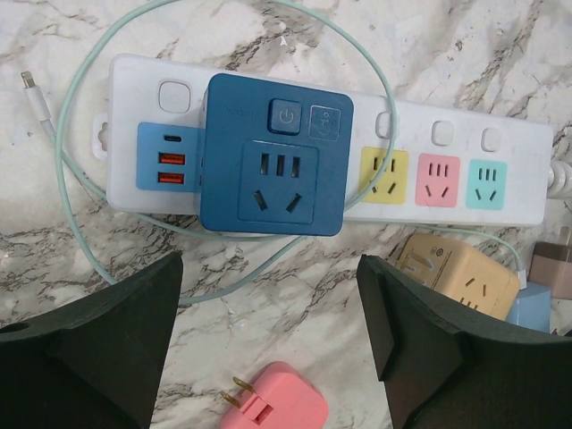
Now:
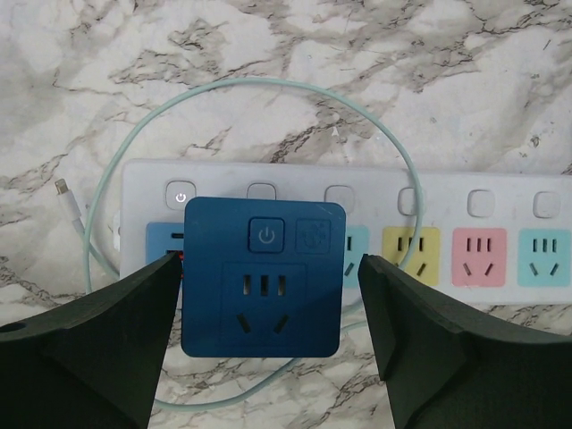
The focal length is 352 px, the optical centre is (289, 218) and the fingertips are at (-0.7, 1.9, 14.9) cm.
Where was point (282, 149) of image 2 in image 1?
[234, 61]
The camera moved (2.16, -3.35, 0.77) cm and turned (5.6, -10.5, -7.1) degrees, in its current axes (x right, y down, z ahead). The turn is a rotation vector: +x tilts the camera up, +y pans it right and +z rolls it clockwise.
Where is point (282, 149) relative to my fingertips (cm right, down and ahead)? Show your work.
Same point in image 1: (234, 61)
Lens distortion: small
With the camera's turn undone = (234, 61) rotated by (-5.6, 10.5, 7.1) degrees = (316, 100)
Disparity in y = 100 - 149 = -49 px
Pixels from centre = 100 - 218 = -118 px
Depth = (focal length * move down - pixels from centre * move ahead) / disparity = (352 * (-3.35) - (-118) * 0.77) / (-49) = (-1179.2 - (-90.86)) / (-49) = -1088.34 / (-49) = 22.2 cm
Right of the camera = (x - centre x) * depth / focal length = (282 - 289) * 22.2 / 352 = -0.4 cm
Down from the camera = (y - centre y) * depth / focal length = (149 - 218) * 22.2 / 352 = -4.4 cm
From the fingertips = (right, down, depth) - fingertips = (-0.4, -4.4, 22.2) - (-0.7, 1.9, 14.9) = (0.3, -6.3, 7.3) cm
Would closing now pinch that exact spot? no
